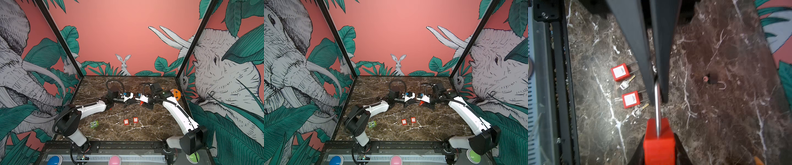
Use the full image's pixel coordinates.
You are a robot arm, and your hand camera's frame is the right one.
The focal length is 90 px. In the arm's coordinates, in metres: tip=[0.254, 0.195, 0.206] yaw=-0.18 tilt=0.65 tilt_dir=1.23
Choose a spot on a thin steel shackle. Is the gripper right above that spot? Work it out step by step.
Thin steel shackle: at (657, 108)
Spot straight below the gripper: (657, 138)
Gap right in the image ≈ -0.004 m
Gap up in the image ≈ 0.029 m
Image right, in the arm's axes = (cos(yaw), sin(yaw)) = (cos(-0.18), sin(-0.18)) = (0.984, -0.179)
Image up, in the arm's axes = (-sin(yaw), cos(yaw)) = (0.179, 0.984)
Move = gap right * image right + gap up * image up = -0.004 * (0.984, -0.179) + 0.029 * (0.179, 0.984) = (0.001, 0.029) m
New position = tip + move = (0.254, 0.195) + (0.001, 0.029) = (0.255, 0.224) m
Distance to move = sqrt(0.001^2 + 0.029^2) = 0.029 m
Lined up (within 0.02 m)? 0.029 >= 0.02, so no
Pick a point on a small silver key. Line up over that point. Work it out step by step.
Small silver key: at (624, 84)
Spot straight below the gripper: (657, 138)
Gap right in the image ≈ -0.079 m
Gap up in the image ≈ 0.085 m
Image right, in the arm's axes = (cos(yaw), sin(yaw)) = (cos(-0.18), sin(-0.18)) = (0.984, -0.179)
Image up, in the arm's axes = (-sin(yaw), cos(yaw)) = (0.179, 0.984)
Move = gap right * image right + gap up * image up = -0.079 * (0.984, -0.179) + 0.085 * (0.179, 0.984) = (-0.063, 0.098) m
New position = tip + move = (0.254, 0.195) + (-0.063, 0.098) = (0.191, 0.293) m
Distance to move = sqrt((-0.063)^2 + 0.098^2) = 0.117 m
Lined up before moving (within 0.02 m)? 0.117 >= 0.02, so no
